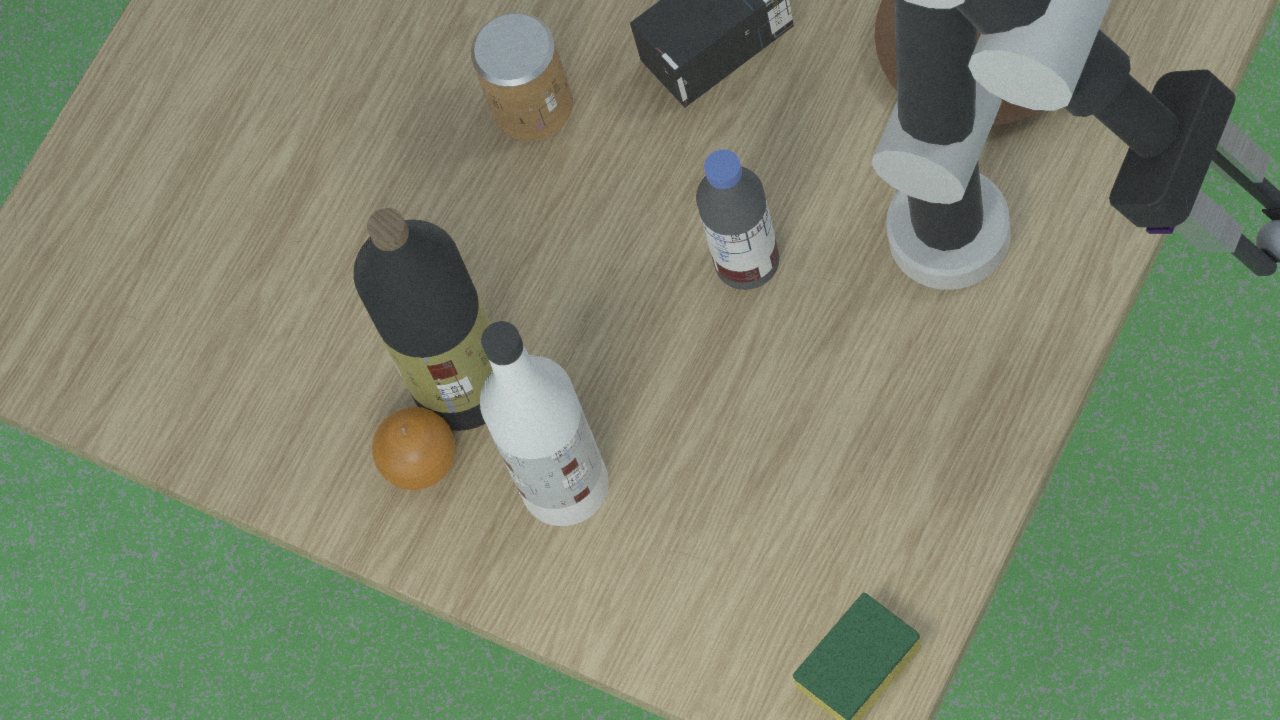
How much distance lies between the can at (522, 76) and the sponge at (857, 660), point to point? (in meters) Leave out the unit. 0.59
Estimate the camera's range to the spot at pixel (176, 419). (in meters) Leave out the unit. 2.78
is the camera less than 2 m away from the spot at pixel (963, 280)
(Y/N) N
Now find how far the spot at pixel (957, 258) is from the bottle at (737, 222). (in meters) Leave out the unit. 0.20
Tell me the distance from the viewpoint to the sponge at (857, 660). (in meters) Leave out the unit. 2.57
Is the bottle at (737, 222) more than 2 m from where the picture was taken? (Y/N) Y
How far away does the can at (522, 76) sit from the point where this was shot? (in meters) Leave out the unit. 2.75
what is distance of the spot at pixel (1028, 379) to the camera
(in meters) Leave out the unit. 2.68
